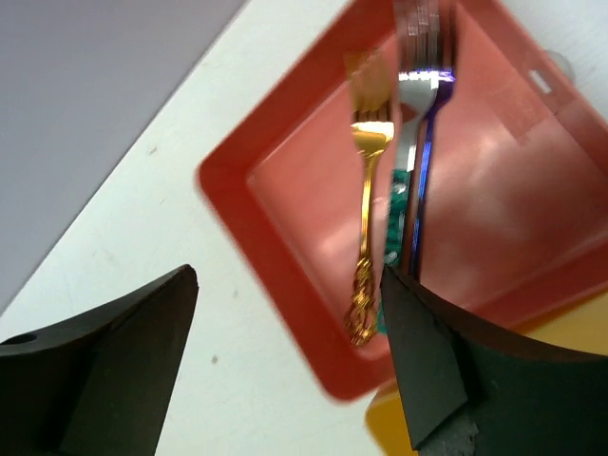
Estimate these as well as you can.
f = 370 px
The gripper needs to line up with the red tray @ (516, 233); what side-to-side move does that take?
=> About 5.3 inches to the right.
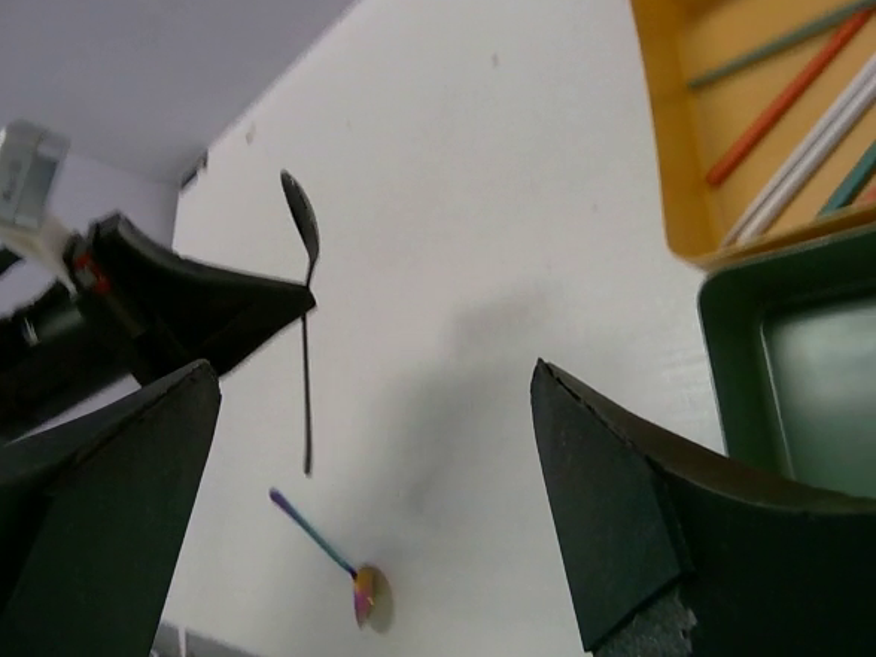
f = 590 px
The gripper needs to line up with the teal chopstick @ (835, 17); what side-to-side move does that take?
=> About 8.7 inches to the right.
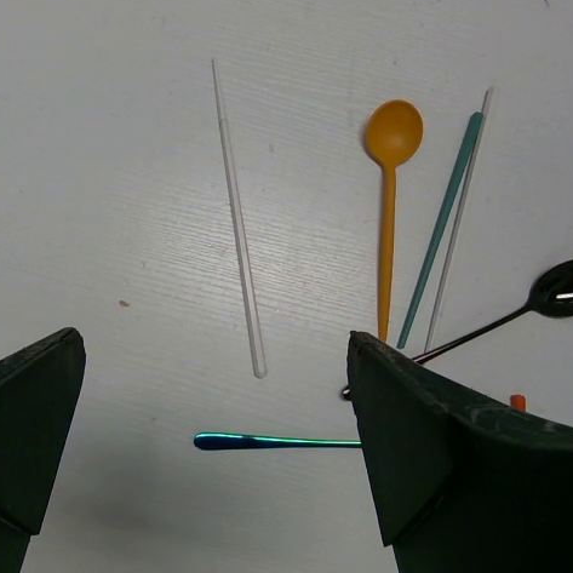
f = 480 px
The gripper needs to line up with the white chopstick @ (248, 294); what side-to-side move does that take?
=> About 0.7 inches to the right.
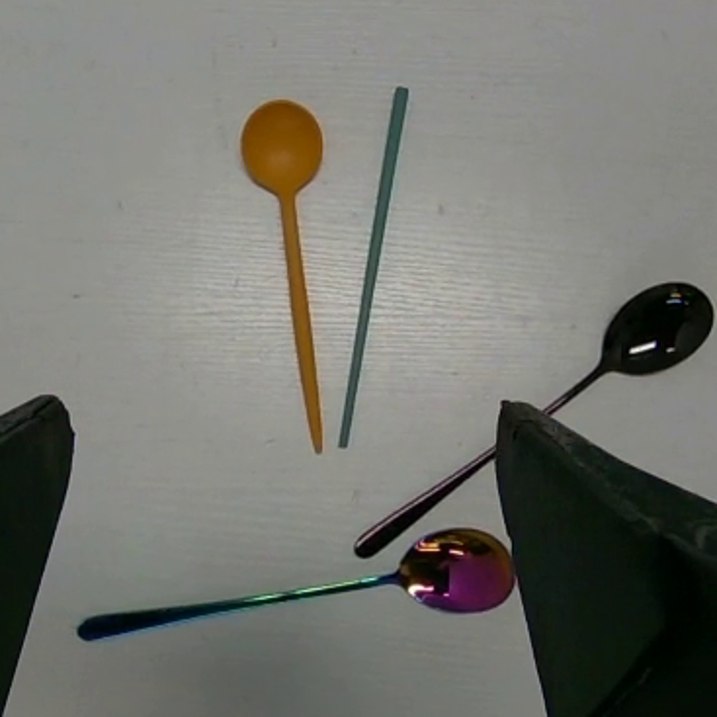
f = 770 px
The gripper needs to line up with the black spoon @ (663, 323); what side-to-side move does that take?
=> About 7.0 inches to the right.
